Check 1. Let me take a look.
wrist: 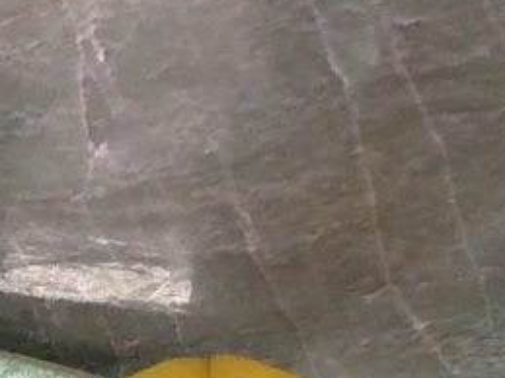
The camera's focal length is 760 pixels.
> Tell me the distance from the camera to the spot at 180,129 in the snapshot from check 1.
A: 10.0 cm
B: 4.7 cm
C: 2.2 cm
A
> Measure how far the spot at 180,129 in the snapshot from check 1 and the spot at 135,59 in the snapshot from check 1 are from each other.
1.1 cm.
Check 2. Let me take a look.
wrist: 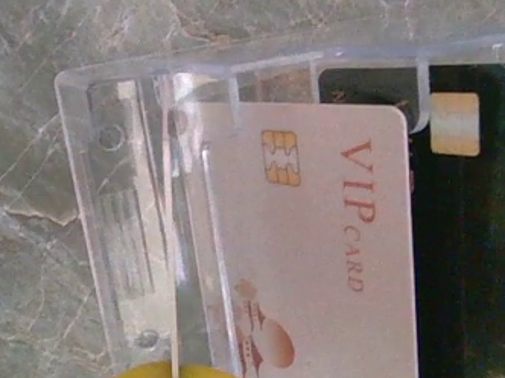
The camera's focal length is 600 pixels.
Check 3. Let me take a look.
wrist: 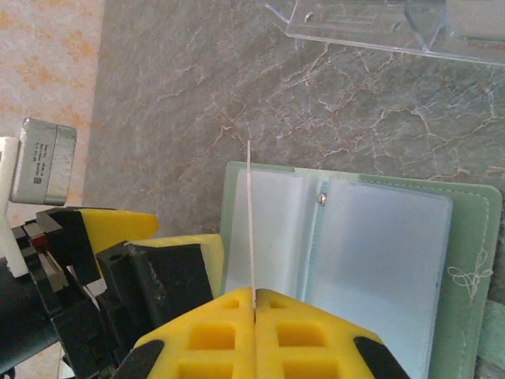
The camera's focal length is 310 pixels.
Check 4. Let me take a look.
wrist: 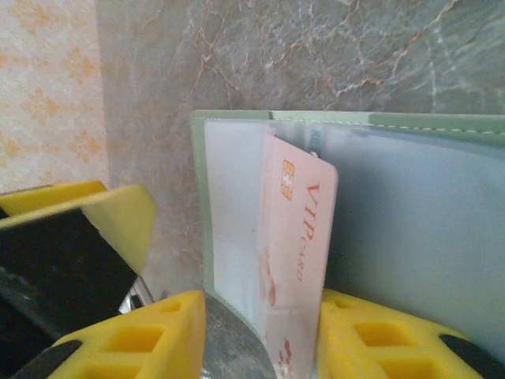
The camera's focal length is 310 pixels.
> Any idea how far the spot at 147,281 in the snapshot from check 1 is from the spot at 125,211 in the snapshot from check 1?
1.1 cm.
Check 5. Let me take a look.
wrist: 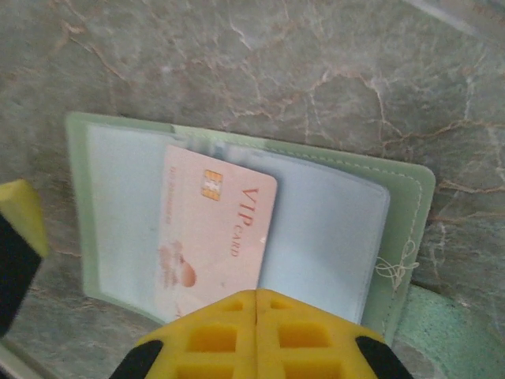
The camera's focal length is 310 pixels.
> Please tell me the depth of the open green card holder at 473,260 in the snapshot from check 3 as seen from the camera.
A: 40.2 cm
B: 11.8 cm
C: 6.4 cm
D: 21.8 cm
B
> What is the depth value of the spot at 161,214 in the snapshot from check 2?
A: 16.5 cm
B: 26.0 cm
A
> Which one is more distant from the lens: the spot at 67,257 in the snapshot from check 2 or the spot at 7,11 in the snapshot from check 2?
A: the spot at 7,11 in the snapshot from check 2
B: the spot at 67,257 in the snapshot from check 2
B
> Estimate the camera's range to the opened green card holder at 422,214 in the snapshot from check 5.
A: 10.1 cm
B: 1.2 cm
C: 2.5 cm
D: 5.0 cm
A
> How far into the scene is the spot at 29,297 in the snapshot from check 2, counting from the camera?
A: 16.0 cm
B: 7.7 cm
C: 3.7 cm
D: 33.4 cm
A
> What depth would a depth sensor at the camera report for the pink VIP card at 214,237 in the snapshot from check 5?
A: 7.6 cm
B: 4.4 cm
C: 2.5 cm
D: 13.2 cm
D
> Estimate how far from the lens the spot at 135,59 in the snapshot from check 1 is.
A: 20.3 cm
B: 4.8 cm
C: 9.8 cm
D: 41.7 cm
C
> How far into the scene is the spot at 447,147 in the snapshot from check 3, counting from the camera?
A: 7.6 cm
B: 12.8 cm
B
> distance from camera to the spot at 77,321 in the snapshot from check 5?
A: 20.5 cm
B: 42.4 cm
A
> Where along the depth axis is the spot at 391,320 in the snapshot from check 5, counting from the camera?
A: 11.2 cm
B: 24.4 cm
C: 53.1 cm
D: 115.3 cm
A
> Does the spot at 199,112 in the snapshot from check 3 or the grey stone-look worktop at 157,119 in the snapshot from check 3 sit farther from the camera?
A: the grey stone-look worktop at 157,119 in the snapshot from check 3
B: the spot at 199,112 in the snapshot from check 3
A
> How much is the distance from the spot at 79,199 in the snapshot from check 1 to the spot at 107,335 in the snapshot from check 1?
2.1 cm.
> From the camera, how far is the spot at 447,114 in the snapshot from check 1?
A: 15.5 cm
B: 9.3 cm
B
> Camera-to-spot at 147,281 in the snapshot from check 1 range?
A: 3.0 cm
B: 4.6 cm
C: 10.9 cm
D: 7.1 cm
C
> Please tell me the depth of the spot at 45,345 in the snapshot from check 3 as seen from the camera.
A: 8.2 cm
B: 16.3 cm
B
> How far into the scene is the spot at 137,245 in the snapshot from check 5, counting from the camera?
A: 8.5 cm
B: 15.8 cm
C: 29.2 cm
B
